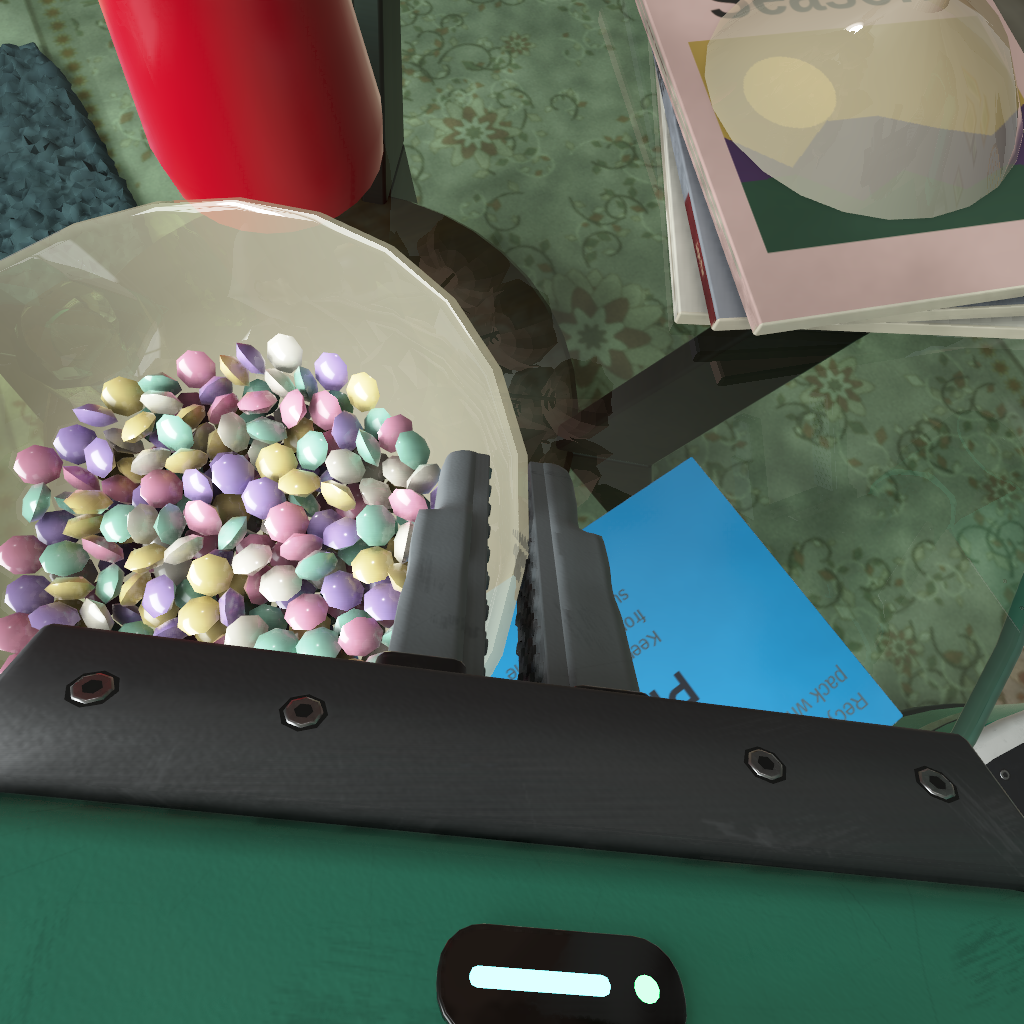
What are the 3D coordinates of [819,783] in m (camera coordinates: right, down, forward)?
(0.034, 0.030, 0.074)

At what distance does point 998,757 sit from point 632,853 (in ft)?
1.86

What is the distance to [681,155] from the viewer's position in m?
0.32

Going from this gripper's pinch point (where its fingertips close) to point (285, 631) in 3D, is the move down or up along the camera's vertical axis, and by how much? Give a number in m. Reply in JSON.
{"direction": "down", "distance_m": 0.035}

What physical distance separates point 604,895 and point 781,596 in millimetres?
236

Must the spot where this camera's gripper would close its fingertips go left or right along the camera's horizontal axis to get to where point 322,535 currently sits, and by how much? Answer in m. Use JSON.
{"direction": "left", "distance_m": 0.048}

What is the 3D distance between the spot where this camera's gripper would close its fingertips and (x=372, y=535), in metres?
0.04

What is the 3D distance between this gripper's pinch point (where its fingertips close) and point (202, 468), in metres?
0.09

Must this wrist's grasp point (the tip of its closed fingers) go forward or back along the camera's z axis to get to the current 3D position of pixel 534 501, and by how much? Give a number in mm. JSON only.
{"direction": "back", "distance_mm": 21}

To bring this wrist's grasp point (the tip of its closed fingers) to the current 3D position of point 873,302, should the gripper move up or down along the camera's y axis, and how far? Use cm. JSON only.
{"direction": "up", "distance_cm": 8.6}

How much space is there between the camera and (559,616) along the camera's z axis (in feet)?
0.37

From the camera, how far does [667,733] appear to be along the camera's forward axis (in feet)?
0.25

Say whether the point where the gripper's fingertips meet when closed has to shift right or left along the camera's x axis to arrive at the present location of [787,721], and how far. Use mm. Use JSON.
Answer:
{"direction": "right", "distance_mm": 36}

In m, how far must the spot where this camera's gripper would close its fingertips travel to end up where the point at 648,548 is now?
0.13

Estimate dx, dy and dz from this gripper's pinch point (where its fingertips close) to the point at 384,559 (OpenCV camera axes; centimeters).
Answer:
(-3.0, 1.7, 0.7)

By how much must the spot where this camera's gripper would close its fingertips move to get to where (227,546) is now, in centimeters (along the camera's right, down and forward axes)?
(-7.1, 1.4, 0.9)

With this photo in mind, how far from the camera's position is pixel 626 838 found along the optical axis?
0.06m

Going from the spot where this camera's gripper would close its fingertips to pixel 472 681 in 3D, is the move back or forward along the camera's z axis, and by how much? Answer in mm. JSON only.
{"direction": "back", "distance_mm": 87}

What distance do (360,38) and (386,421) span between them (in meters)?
0.21

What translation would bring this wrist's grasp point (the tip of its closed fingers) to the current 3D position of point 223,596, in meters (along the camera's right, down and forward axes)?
(-0.070, 0.026, 0.005)
